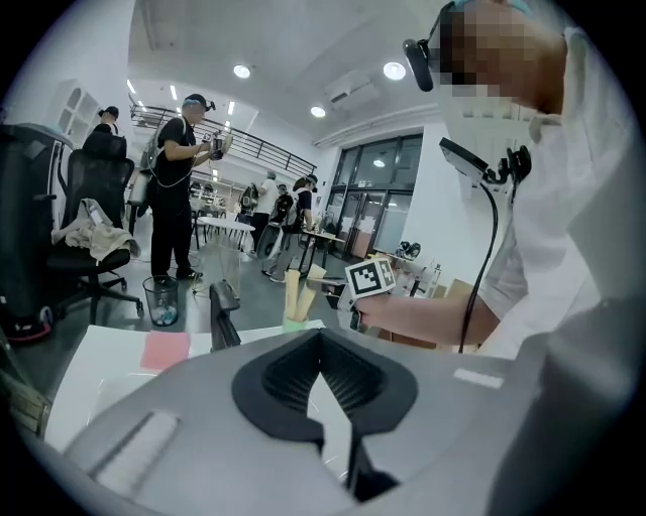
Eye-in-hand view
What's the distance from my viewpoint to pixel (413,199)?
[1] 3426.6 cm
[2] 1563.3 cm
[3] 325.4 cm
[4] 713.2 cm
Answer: [3]
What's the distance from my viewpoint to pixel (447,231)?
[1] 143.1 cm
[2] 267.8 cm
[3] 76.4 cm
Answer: [2]
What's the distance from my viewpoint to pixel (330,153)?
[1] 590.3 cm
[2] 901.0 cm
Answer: [1]
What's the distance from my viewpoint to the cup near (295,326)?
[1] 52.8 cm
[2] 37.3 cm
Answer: [2]
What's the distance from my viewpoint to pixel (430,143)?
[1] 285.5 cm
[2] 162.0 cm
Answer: [1]
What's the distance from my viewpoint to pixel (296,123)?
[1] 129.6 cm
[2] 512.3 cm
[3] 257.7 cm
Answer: [2]
